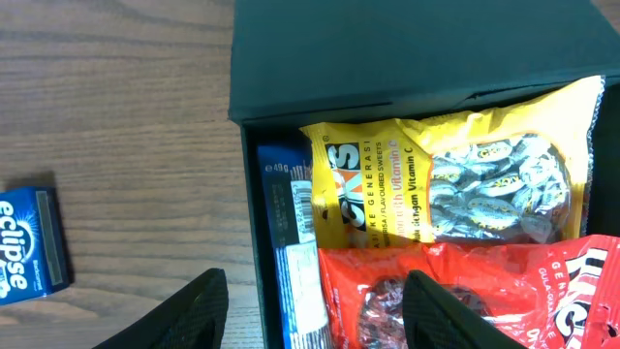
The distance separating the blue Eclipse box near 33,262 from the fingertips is 0.226 m.
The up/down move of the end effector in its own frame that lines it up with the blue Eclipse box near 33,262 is 0.075 m down.
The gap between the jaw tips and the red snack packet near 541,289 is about 0.117 m.
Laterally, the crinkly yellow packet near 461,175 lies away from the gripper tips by 0.083 m to the right.
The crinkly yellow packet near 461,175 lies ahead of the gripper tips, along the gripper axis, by 0.086 m.
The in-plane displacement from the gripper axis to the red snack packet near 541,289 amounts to 0.105 m to the right and 0.038 m down.
